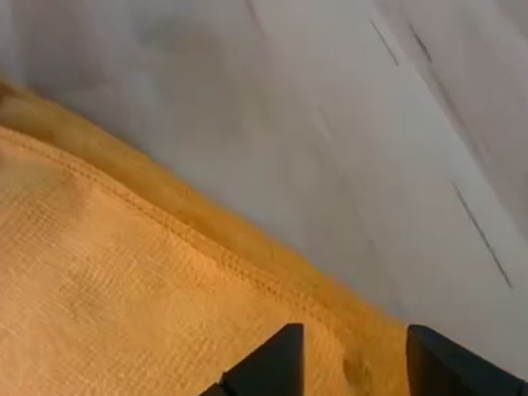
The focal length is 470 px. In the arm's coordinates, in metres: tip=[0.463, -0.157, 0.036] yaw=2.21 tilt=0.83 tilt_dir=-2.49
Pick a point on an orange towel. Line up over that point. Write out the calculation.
Orange towel: at (66, 293)
Going straight down, the gripper lands at: (353, 362)
Offset right in the image ≈ -0.082 m
Offset up in the image ≈ 0.021 m
Image right, in the arm's axes = (cos(yaw), sin(yaw)) = (cos(2.21), sin(2.21)) = (-0.597, 0.803)
Image up, in the arm's axes = (-sin(yaw), cos(yaw)) = (-0.803, -0.597)
Move = offset right × image right + offset up × image up = -0.082 × (-0.597, 0.803) + 0.021 × (-0.803, -0.597) = (0.032, -0.078) m
New position = tip + move = (0.463, -0.157) + (0.032, -0.078) = (0.495, -0.235) m
Distance to move = √(0.032² + (-0.078)²) = 0.084 m
Lined up before the move (within 0.02 m)? 0.084 ≥ 0.02, so no
